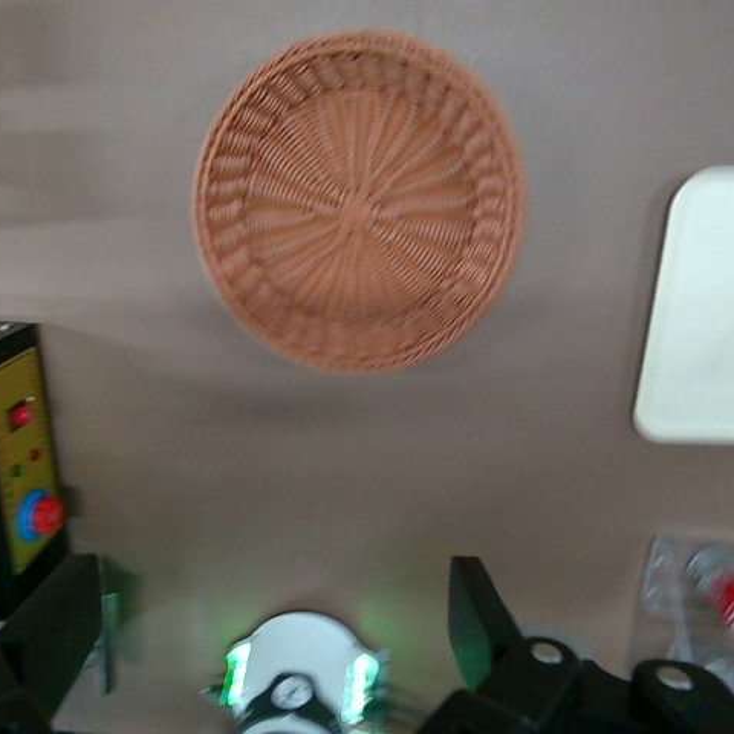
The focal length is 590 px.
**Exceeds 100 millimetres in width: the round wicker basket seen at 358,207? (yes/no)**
Yes.

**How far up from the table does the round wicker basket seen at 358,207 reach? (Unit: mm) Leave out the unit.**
59

